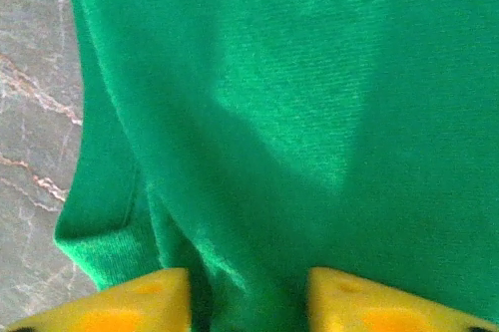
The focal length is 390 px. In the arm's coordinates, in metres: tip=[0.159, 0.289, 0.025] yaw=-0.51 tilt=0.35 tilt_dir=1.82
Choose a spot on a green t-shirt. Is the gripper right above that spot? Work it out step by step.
Green t-shirt: pixel (325, 83)
Going straight down, the gripper lands at: (250, 285)
Gap right in the image ≈ 0.017 m
Gap up in the image ≈ 0.048 m
Image right, in the arm's axes = (cos(yaw), sin(yaw)) = (cos(-0.51), sin(-0.51)) = (0.873, -0.488)
Image up, in the arm's axes = (-sin(yaw), cos(yaw)) = (0.488, 0.873)
Move = gap right × image right + gap up × image up = 0.017 × (0.873, -0.488) + 0.048 × (0.488, 0.873) = (0.038, 0.034) m
Target = tip + move = (0.159, 0.289) + (0.038, 0.034) = (0.197, 0.323) m
Distance to move = √(0.038² + 0.034²) = 0.051 m
Lined up (within 0.02 m)? 0.051 ≥ 0.02, so no
